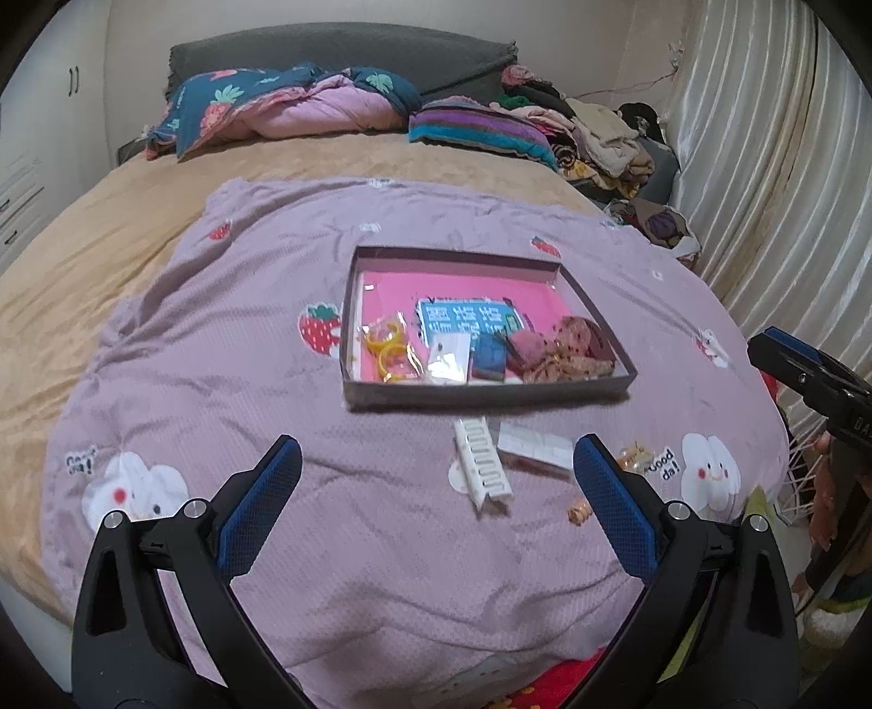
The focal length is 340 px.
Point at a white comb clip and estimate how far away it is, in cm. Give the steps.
Pixel: (479, 461)
Edges: (462, 468), (498, 455)
Apparent span = √((498 − 462)² + (468 − 455)²) = 38 px
Actual span ≈ 2.8 cm
Distance = focal length × actual span / apparent span = 340 × 2.8 / 38 = 25.1 cm
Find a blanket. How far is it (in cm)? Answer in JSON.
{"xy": [231, 104], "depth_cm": 76.7}
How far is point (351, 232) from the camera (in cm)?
48.0
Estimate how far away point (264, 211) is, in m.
0.49
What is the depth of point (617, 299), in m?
0.49
